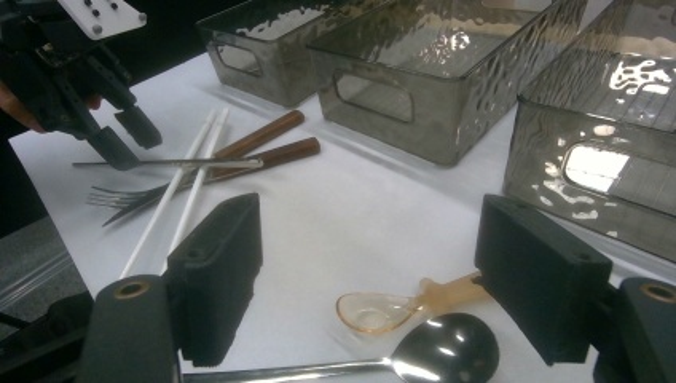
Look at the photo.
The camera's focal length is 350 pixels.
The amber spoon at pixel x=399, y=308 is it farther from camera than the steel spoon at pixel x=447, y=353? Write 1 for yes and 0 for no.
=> 1
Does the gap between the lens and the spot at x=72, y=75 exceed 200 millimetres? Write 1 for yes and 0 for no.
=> 1
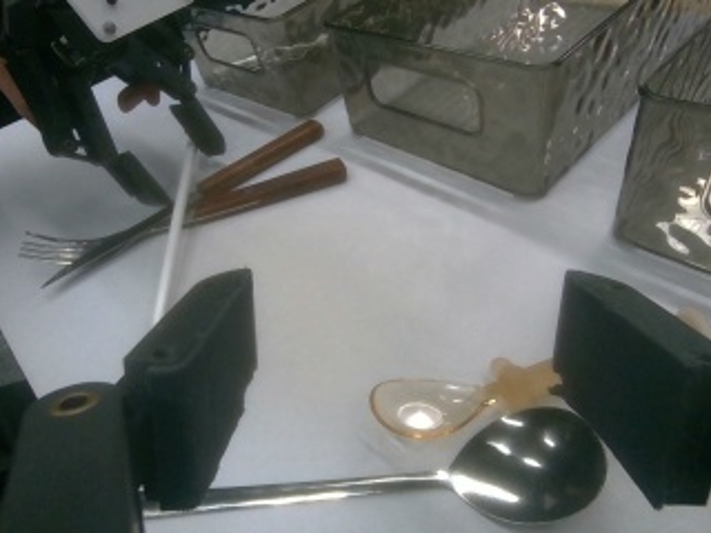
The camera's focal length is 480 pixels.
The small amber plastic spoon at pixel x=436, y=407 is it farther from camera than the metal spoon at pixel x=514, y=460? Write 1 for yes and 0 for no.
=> 1
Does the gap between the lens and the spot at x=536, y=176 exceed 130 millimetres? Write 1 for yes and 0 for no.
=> 1
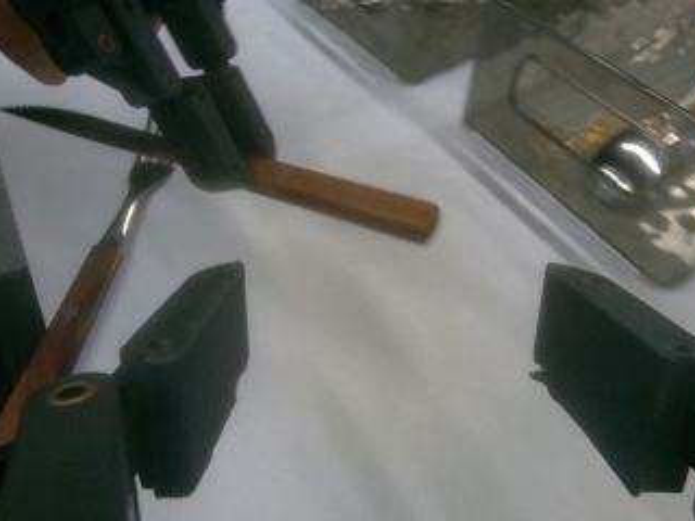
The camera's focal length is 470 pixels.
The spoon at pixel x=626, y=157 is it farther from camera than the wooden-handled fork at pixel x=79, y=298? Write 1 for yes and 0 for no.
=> 1
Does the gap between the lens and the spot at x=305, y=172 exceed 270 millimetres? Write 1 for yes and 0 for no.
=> 0
